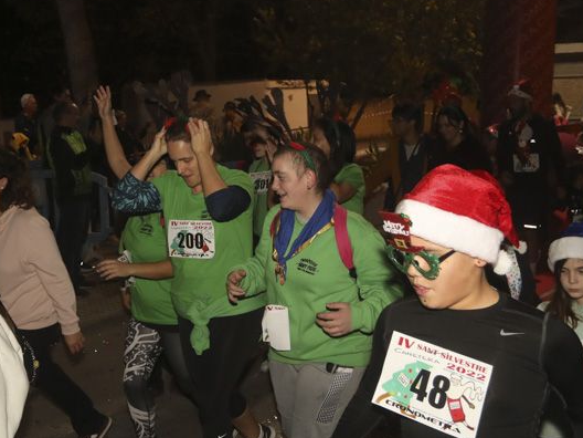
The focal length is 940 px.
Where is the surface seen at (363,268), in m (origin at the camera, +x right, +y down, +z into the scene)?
(0.33, 0.22, 4.26)

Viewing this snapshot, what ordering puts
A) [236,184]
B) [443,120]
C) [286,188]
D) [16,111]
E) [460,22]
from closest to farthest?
[286,188], [236,184], [443,120], [460,22], [16,111]

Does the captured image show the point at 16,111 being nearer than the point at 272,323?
No

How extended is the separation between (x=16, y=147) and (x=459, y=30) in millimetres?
15649

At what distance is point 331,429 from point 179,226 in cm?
151

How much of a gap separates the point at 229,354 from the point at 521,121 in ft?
19.9

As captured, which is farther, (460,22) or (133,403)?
(460,22)

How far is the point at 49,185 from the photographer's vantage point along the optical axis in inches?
505

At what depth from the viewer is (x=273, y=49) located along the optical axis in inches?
1111

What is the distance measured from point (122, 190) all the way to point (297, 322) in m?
1.59

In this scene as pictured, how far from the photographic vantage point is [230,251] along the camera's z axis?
513 centimetres

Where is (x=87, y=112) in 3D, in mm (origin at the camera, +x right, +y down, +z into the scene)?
(-3010, -1571, 14430)

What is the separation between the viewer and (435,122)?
9.03 meters

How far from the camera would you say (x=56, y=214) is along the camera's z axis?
11.4m

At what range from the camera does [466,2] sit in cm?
2455

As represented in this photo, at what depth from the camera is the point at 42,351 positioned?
5.65 m

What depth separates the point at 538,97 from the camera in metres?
16.3

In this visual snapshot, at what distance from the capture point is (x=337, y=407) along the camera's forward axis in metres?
4.27

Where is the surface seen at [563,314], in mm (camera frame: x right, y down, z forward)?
(1316, 460, 4457)

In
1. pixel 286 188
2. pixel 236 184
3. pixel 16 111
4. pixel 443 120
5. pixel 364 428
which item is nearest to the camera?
pixel 364 428

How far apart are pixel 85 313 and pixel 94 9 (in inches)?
867

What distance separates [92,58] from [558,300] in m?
17.9

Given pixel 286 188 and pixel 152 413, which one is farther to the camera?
pixel 152 413
